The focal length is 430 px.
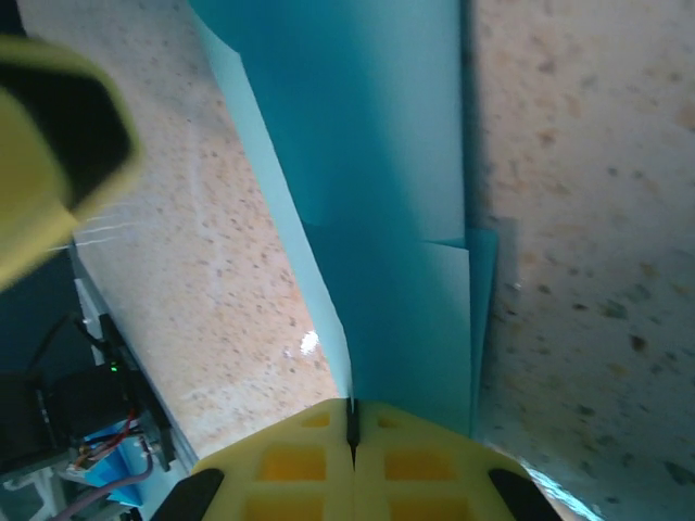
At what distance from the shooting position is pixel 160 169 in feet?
0.71

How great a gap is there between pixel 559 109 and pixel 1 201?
0.261 ft

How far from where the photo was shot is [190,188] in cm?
19.1

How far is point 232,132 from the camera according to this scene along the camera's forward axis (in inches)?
5.79

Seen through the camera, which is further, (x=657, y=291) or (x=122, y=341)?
(x=122, y=341)

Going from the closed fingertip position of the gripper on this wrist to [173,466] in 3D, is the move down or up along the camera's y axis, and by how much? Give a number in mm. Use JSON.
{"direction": "down", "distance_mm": 161}

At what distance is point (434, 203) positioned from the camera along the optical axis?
8.3 cm

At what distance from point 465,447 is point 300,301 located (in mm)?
82

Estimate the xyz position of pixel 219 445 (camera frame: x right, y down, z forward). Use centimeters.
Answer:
(-8.0, 11.3, 26.3)

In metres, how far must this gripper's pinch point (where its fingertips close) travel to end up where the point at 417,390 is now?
0.02

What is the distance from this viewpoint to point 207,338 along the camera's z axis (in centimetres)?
22.6

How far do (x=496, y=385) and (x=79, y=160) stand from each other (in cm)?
8.5

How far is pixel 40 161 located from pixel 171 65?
141 millimetres

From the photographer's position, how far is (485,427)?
0.09 m

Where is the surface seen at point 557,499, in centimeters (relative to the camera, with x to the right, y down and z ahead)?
(4.1, 4.6, 8.2)

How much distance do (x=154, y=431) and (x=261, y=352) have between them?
0.28 metres

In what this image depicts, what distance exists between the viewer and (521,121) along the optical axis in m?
0.07

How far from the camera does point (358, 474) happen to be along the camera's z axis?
6.0cm

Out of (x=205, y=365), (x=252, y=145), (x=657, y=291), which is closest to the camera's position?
(x=657, y=291)

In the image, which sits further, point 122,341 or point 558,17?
point 122,341

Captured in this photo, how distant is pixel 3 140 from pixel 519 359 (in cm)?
8.8

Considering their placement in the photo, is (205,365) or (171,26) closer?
(171,26)

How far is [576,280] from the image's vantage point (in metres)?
0.07

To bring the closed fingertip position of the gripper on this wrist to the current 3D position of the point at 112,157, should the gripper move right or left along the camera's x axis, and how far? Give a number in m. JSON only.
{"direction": "left", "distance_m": 0.039}

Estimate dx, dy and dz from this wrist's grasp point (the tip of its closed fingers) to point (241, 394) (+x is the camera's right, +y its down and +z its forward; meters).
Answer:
(-0.054, 0.029, 0.115)

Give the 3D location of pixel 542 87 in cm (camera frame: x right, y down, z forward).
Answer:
(3.0, -2.8, 6.6)

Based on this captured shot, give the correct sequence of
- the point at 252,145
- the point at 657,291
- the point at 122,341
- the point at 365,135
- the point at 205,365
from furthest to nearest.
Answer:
the point at 122,341 > the point at 205,365 > the point at 252,145 > the point at 365,135 > the point at 657,291
